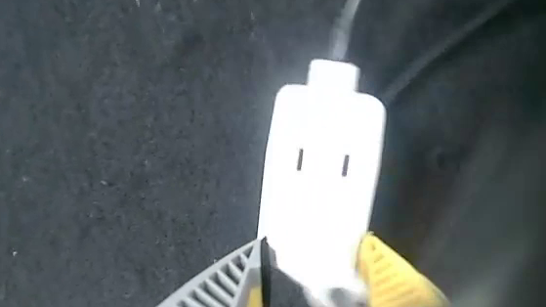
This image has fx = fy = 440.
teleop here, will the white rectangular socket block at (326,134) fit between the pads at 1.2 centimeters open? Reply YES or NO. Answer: NO
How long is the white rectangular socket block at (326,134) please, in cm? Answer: It comes to about 5.9 centimeters.
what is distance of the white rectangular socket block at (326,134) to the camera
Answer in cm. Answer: 11.2 centimeters.
